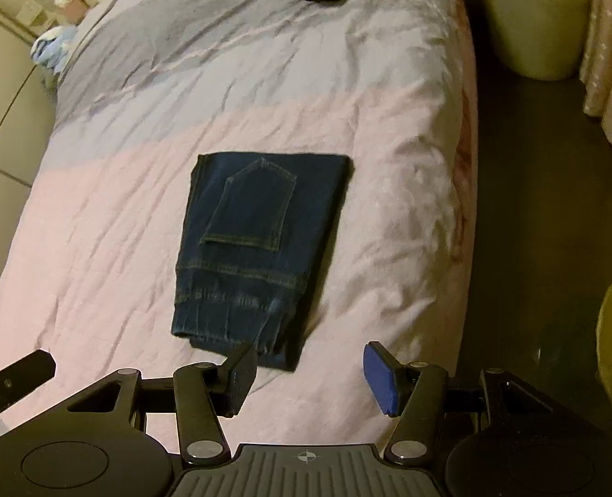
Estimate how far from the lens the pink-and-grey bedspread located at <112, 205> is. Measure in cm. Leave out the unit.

70

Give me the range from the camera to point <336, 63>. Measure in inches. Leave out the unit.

21

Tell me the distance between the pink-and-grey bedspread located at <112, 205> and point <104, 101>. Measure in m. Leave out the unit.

0.47

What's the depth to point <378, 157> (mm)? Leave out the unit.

446

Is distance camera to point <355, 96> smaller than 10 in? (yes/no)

No.

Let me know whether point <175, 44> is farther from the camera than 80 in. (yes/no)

No.

